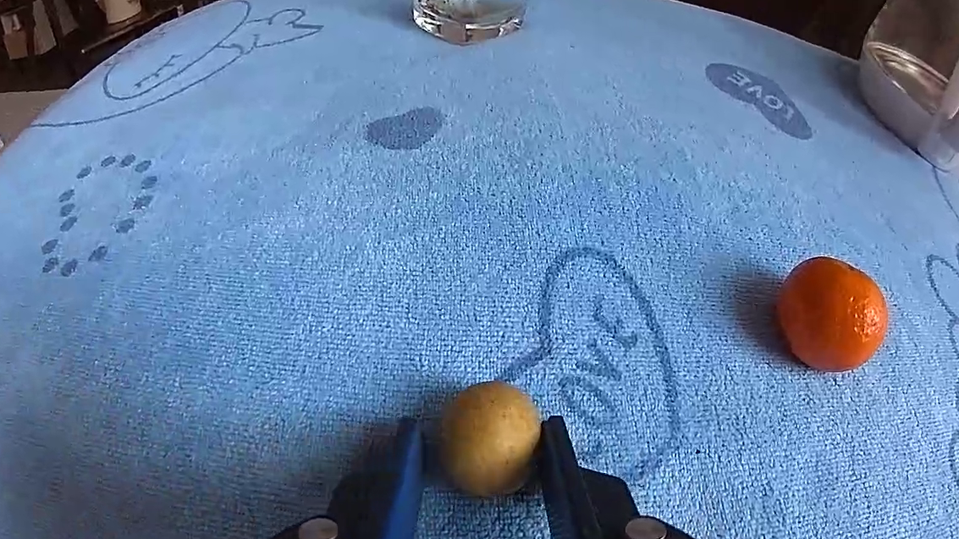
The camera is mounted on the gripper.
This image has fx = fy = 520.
Q: A horizontal scan of the image sees the orange at (832,308) before the small yellow fruit at (488,426). At which edge, right or left, does the scan finish? Format: JSON
A: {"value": "left"}
Q: Would light from a torch held at the orange at (832,308) have to travel right or left across the picture to reach the small yellow fruit at (488,426)? Format: JSON
A: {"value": "left"}
Q: Using the usual image convention with the origin at the top-left corner, which has a smaller row index: the orange at (832,308) or the small yellow fruit at (488,426)? Format: JSON
A: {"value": "the orange"}
